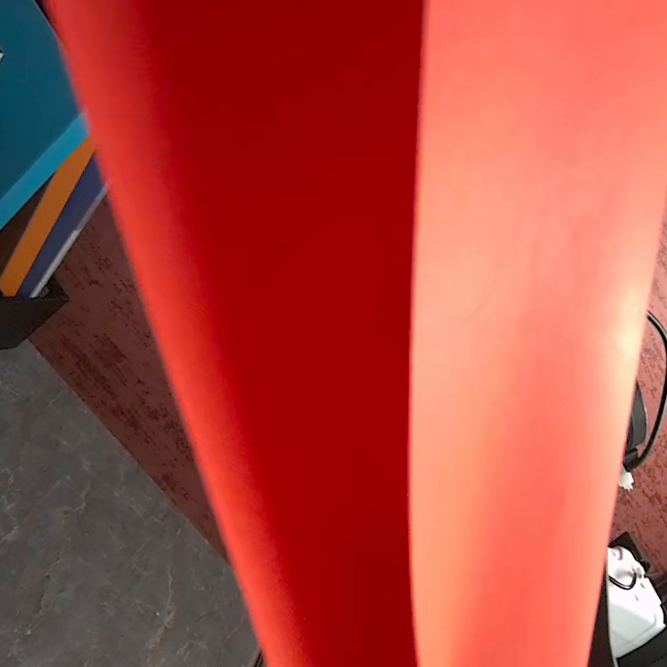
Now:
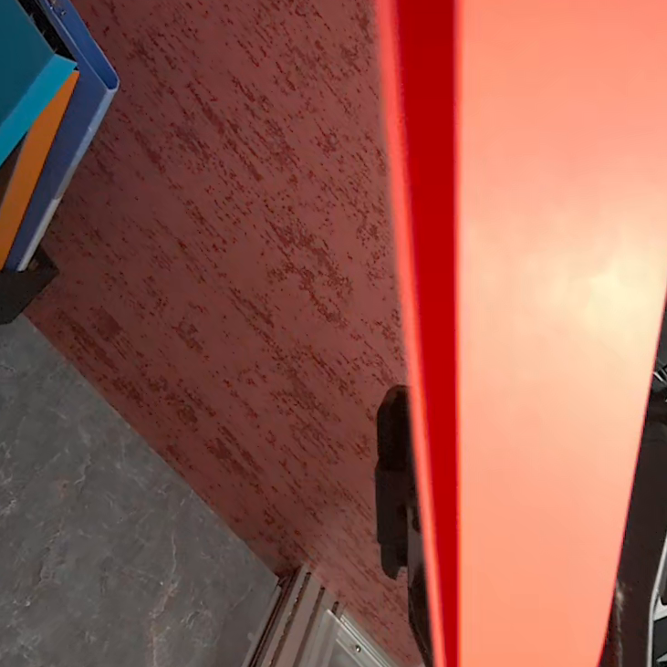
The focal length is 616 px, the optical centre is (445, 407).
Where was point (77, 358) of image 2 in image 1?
[76, 384]
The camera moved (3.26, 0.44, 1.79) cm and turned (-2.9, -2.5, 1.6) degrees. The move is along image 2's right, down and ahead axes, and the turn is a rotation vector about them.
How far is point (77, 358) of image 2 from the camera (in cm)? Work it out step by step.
Match in image 1: (76, 384)
Lens distortion: small
Corrected for the turn = (76, 384) rotated by (2.9, 2.5, -1.6) degrees = (110, 363)
Disparity in x = 110 - 77 = 33 px
Pixels from centre = 110 - 445 = -335 px
Depth = (focal length × move right - pixels from centre × move ahead) / disparity = (616 × 3.26 - (-335) × 1.79) / 33 = (2008.16 - (-599.65)) / 33 = 2607.81 / 33 = 79.0 cm
